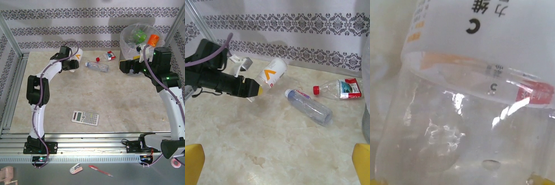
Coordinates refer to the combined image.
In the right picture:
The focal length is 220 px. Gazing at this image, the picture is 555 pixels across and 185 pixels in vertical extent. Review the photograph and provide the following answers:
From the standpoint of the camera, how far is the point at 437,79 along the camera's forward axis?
71 mm

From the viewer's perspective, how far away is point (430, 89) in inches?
2.86

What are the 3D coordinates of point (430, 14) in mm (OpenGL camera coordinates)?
(-10, 24, -70)

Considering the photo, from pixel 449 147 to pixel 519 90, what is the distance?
2.7cm

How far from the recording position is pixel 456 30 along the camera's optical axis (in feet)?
0.210

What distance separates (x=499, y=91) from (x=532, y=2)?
1.01 inches

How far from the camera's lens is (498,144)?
0.067 meters

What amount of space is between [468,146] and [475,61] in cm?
2.5

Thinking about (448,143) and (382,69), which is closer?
(448,143)

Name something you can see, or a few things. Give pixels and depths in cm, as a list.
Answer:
- white-and-orange bottle [501, 23]: 6.1 cm

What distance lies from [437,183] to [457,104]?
2.5cm

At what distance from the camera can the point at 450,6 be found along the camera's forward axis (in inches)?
2.60

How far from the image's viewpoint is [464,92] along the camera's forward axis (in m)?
0.069

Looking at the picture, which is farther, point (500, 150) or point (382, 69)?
point (382, 69)

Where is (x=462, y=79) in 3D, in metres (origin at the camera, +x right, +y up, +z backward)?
(0.000, 0.004, -0.068)

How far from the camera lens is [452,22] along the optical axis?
0.212 feet

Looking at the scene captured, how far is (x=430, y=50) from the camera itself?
0.067 m
